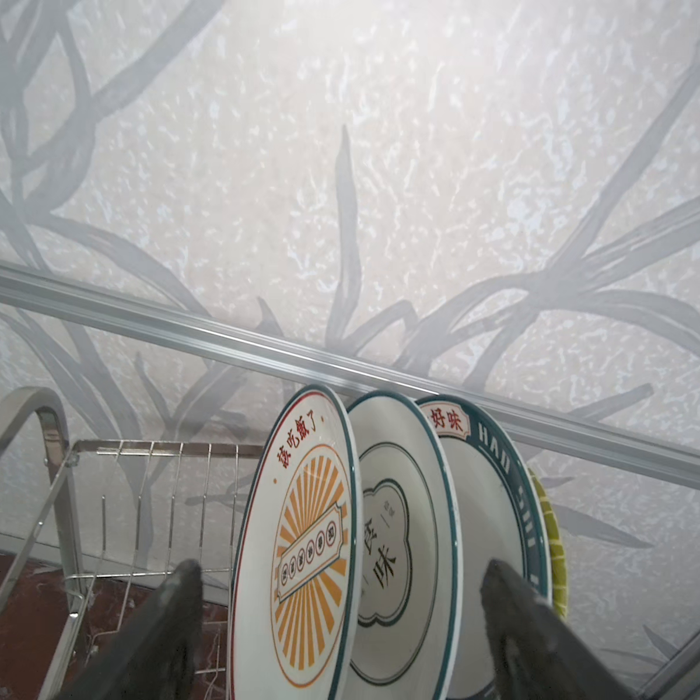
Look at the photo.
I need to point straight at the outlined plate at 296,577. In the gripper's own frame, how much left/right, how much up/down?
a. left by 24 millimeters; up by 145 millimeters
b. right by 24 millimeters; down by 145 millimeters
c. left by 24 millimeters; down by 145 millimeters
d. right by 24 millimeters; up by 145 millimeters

c. left by 24 millimeters; down by 145 millimeters

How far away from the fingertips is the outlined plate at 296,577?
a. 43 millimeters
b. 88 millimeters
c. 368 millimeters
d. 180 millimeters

d. 180 millimeters

